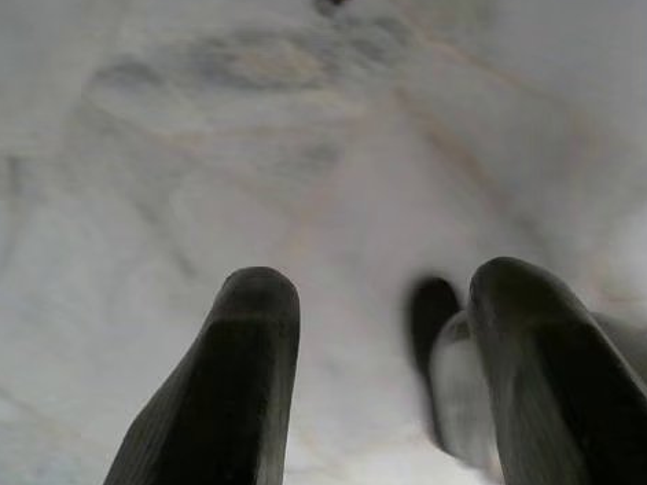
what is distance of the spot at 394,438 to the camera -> 25.0in
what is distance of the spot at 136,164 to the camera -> 27.1in
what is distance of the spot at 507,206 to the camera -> 24.9in
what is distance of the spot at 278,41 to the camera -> 25.7in
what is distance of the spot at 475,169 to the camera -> 25.1in
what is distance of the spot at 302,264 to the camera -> 25.8in
